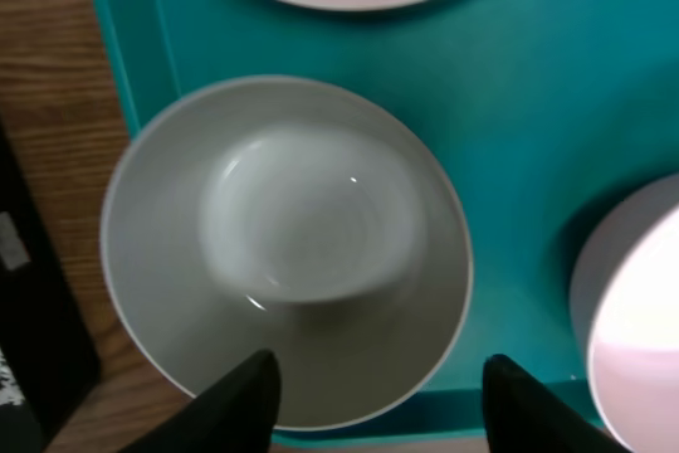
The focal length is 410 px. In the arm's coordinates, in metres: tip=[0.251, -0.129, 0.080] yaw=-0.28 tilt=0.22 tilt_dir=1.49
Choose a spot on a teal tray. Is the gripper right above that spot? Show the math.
Teal tray: pixel (567, 98)
Spot straight below the gripper: (390, 262)
Gap right in the image ≈ 0.068 m
Gap up in the image ≈ 0.067 m
Image right, in the arm's axes = (cos(yaw), sin(yaw)) = (cos(-0.28), sin(-0.28)) = (0.961, -0.276)
Image up, in the arm's axes = (-sin(yaw), cos(yaw)) = (0.276, 0.961)
Move = gap right × image right + gap up × image up = 0.068 × (0.961, -0.276) + 0.067 × (0.276, 0.961) = (0.084, 0.046) m
Target = tip + move = (0.251, -0.129) + (0.084, 0.046) = (0.335, -0.083) m
Distance to move = √(0.084² + 0.046²) = 0.096 m
Lined up (within 0.02 m)? 0.096 ≥ 0.02, so no
